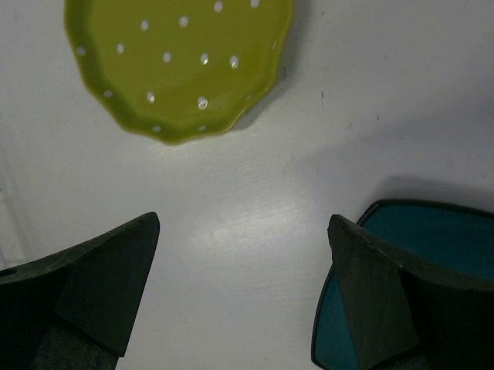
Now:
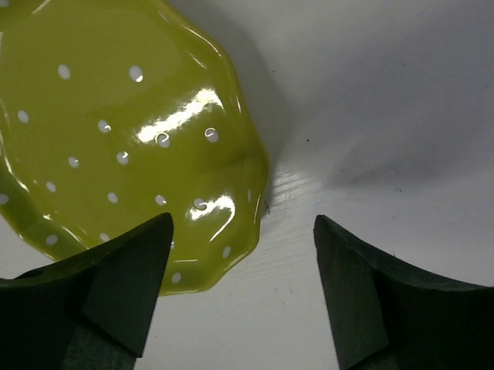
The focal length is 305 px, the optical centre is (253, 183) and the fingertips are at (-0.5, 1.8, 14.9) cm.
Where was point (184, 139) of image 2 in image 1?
[233, 5]
